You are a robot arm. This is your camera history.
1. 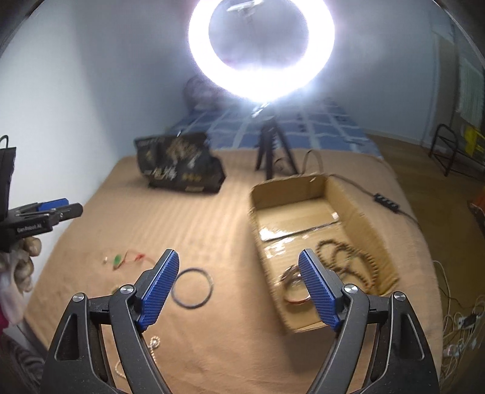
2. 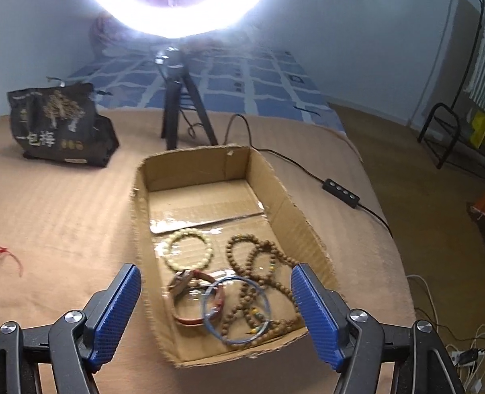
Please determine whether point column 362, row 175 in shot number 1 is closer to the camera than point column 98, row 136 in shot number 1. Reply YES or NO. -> YES
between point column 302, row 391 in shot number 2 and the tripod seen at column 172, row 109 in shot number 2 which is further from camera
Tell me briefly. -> The tripod seen at column 172, row 109 in shot number 2.
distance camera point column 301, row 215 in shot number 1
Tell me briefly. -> Looks like 34.6 cm.
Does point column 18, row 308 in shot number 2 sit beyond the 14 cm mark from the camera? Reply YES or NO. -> YES
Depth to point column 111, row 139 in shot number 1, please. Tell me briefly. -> Roughly 59.2 cm.
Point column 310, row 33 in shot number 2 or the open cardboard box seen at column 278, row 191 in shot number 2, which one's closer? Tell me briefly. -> It's the open cardboard box seen at column 278, row 191 in shot number 2.
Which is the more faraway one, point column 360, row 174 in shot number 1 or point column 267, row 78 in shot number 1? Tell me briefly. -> That would be point column 360, row 174 in shot number 1.
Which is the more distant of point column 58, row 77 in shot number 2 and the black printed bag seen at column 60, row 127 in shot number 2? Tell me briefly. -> Point column 58, row 77 in shot number 2 sits farther back.
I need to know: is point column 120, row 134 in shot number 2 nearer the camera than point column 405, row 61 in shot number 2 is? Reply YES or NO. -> YES
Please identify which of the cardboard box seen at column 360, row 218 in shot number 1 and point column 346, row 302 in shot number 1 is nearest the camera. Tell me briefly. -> Point column 346, row 302 in shot number 1 is the nearer one.
